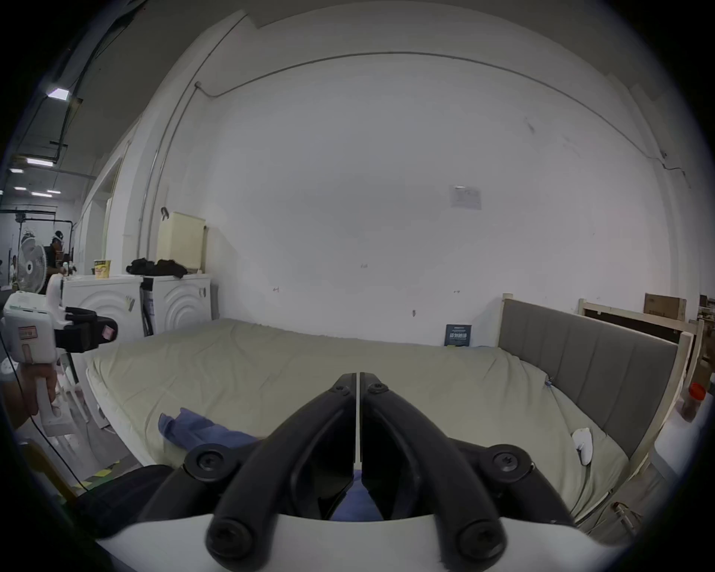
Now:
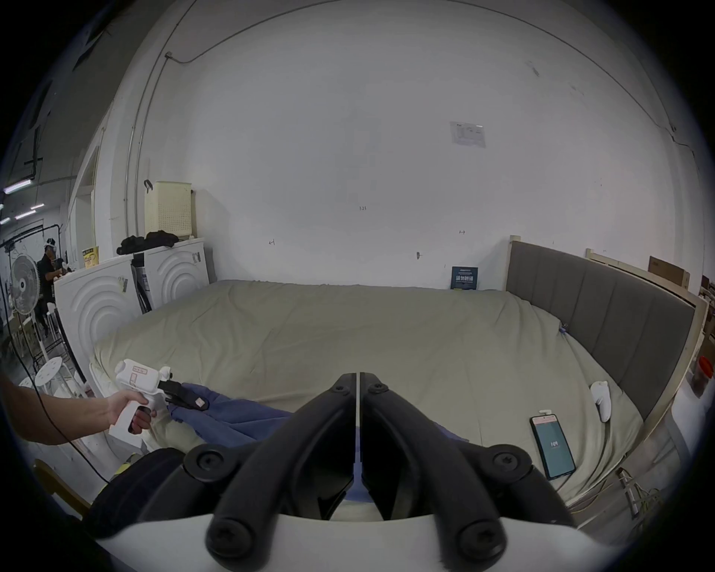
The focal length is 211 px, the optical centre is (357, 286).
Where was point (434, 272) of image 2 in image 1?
[428, 329]
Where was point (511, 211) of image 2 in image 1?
[504, 269]
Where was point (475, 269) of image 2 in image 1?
[468, 327]
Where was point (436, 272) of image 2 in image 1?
[431, 329]
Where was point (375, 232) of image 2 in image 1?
[375, 289]
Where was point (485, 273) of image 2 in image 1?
[478, 330]
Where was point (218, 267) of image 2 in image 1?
[221, 305]
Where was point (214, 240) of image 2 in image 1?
[221, 278]
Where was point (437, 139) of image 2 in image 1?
[437, 202]
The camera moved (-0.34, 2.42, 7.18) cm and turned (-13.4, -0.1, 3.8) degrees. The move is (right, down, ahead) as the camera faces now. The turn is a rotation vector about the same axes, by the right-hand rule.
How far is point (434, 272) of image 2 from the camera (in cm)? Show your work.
Same point in image 1: (428, 329)
Lens distortion: small
Corrected for the turn = (428, 329) rotated by (13.4, 0.1, -3.8) degrees = (428, 274)
Shift in x = 428 - 434 = -6 px, too small to triangulate
Estimated depth ≈ 126.9 cm
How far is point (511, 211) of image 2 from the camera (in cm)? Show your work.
Same point in image 1: (504, 269)
Lens distortion: too large to triangulate
Estimated depth ≈ 105.8 cm
